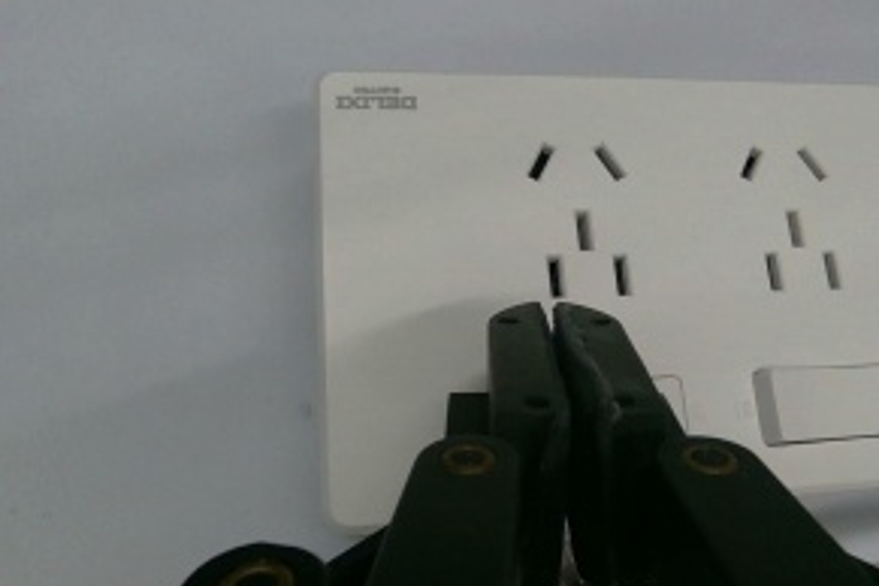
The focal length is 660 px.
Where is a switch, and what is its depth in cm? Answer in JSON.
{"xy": [823, 403], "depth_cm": 12.1}
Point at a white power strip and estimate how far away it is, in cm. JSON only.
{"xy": [859, 249], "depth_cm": 13.2}
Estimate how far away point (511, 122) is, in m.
0.13
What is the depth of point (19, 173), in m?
0.13
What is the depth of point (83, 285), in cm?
13.0
